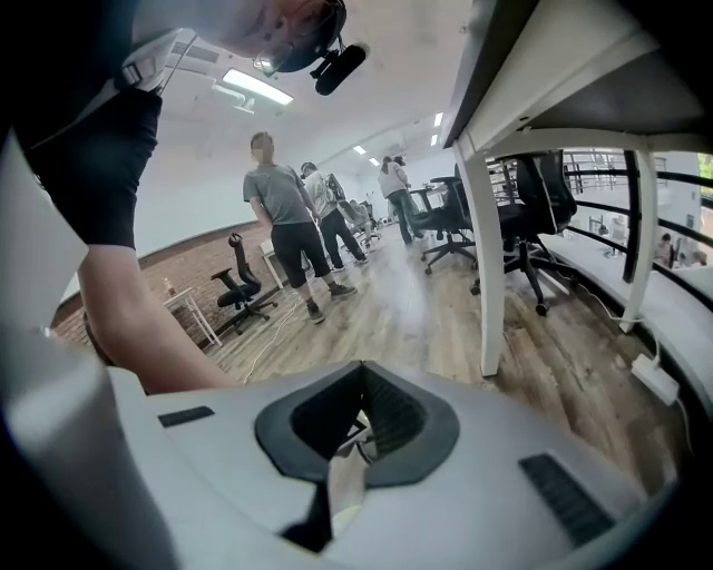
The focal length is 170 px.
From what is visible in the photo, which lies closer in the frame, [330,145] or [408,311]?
[408,311]

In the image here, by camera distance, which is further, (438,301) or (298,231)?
(298,231)

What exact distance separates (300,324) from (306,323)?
0.268 feet

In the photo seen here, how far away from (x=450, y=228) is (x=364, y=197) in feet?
13.356

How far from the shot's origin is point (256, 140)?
3.220 ft

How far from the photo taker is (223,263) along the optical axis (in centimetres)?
220.3

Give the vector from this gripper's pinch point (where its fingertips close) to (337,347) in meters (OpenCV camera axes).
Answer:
(-0.144, 0.360, 0.881)

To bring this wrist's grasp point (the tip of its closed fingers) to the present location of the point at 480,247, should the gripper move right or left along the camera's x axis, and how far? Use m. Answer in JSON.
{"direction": "right", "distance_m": 0.287}

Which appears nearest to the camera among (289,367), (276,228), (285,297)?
(289,367)

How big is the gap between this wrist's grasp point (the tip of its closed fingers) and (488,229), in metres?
0.394

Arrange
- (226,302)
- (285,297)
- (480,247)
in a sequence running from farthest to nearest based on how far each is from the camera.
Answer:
(285,297) > (226,302) > (480,247)

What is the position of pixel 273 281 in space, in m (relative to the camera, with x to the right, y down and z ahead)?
(-1.711, 0.004, 3.050)

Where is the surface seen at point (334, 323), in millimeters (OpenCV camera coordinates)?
(-209, 333, 1282)

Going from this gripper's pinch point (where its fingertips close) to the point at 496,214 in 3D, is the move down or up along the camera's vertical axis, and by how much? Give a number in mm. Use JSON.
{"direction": "up", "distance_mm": 198}

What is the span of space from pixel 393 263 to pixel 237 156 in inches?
138.82

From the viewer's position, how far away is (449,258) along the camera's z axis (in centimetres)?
159.9

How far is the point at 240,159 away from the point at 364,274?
3271 millimetres

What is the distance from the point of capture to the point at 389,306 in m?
1.219

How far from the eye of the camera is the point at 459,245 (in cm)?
142.6

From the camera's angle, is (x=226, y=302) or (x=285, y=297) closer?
(x=226, y=302)

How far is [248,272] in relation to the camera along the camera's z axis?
1872 mm

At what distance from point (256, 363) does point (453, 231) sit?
1.994 metres

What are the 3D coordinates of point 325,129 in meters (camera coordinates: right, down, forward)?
(-0.710, -3.009, 2.639)

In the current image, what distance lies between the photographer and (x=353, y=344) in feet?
3.177

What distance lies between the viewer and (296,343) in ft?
3.885

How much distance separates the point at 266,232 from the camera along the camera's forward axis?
3.025 meters

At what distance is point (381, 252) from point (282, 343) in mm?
2207
